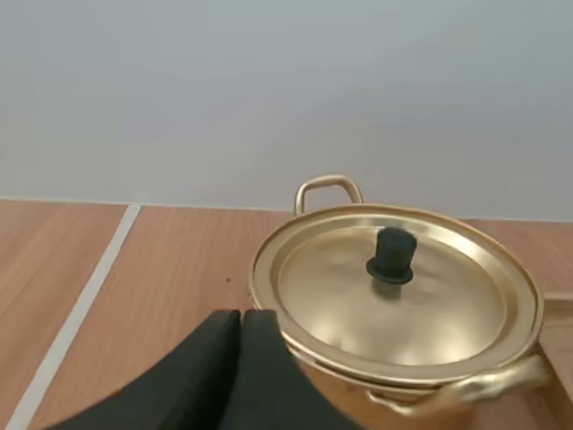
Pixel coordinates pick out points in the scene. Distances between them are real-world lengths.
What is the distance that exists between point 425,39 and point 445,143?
0.10 meters

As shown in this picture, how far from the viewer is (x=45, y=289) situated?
352 millimetres

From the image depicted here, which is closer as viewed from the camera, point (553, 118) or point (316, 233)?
point (316, 233)

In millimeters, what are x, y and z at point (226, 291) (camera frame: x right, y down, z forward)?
(-41, 53, 359)

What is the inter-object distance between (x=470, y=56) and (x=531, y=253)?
0.18m

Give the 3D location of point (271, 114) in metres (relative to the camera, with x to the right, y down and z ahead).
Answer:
(-0.013, -0.091, 0.465)

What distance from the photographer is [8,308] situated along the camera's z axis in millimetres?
334

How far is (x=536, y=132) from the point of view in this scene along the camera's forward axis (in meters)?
0.47

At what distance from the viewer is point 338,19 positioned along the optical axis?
41.8 cm

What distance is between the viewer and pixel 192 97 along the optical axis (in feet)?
1.50

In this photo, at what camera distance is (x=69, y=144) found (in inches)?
19.06

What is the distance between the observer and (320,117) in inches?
18.33

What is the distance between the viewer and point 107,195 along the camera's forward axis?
19.88 inches

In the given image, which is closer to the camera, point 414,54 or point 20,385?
point 20,385

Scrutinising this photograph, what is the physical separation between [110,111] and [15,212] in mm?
118

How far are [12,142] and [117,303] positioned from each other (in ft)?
0.78

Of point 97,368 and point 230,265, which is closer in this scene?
point 97,368

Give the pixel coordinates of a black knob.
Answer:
(392, 256)
